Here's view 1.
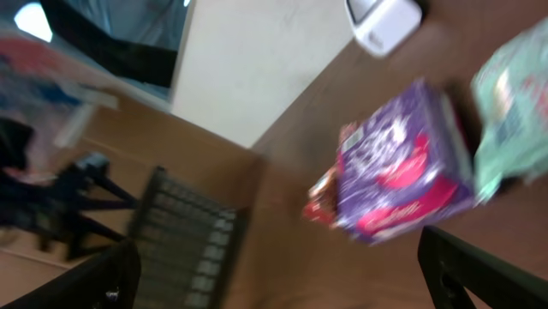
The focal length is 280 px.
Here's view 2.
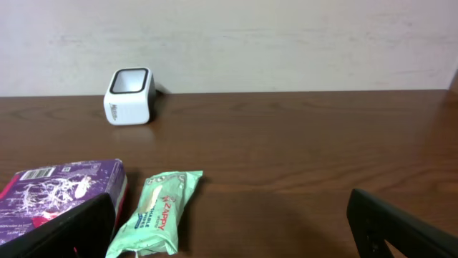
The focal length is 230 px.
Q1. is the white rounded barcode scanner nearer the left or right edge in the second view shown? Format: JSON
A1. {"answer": "left"}

